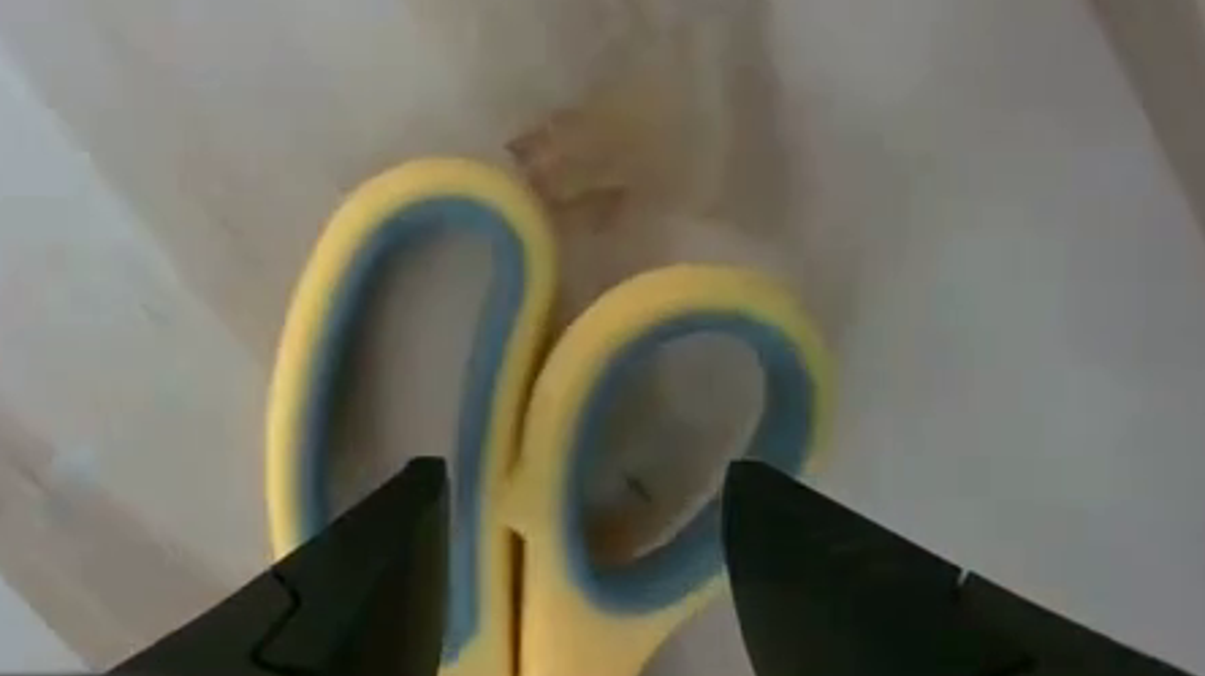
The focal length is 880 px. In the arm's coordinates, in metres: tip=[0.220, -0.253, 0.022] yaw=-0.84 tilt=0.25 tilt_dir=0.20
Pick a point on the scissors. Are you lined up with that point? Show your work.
Scissors: at (530, 408)
Spot straight below the gripper: (559, 453)
Error right in the image ~ -0.004 m
Error up in the image ~ 0.006 m
Image right, in the arm's axes = (cos(yaw), sin(yaw)) = (cos(-0.84), sin(-0.84)) = (0.667, -0.745)
Image up, in the arm's axes = (-sin(yaw), cos(yaw)) = (0.745, 0.667)
Move = error right * image right + error up * image up = -0.004 * (0.667, -0.745) + 0.006 * (0.745, 0.667) = (0.002, 0.007) m
New position = tip + move = (0.220, -0.253) + (0.002, 0.007) = (0.222, -0.246) m
Distance to move = sqrt(0.002**2 + 0.007**2) = 0.007 m
Lined up (within 0.02 m)? 0.007 < 0.02, so yes
